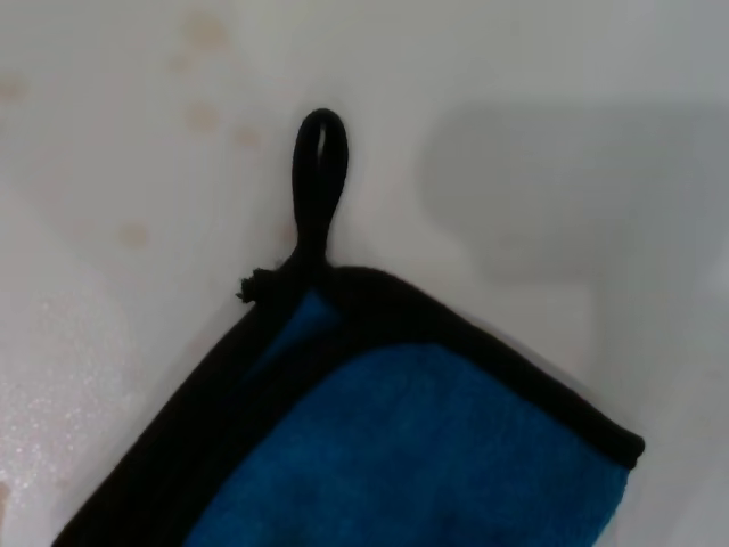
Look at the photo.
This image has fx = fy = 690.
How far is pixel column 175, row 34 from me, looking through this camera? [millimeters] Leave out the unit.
188
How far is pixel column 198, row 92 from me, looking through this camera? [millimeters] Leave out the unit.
189
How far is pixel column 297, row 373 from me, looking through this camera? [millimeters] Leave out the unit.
196
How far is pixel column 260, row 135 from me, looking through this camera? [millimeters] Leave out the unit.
192
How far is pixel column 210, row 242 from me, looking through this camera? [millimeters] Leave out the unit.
189
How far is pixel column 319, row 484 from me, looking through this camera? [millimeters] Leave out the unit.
198
